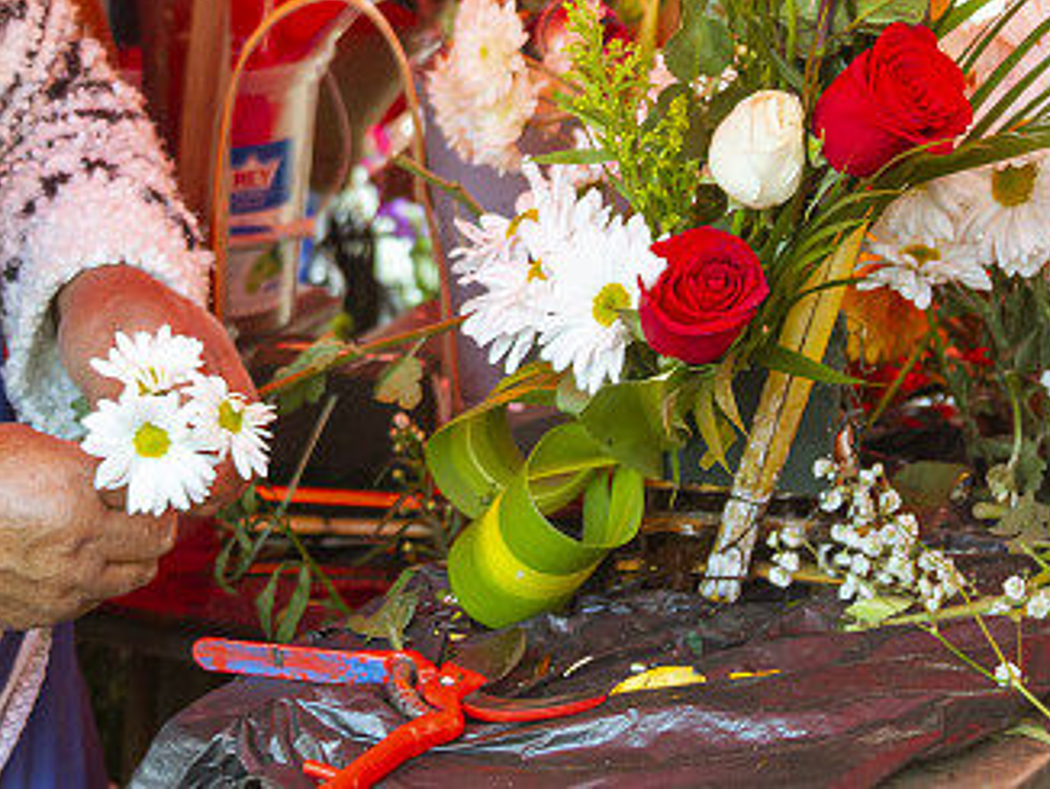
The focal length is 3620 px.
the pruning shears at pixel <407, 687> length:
0.18m
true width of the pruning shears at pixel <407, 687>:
0.06m
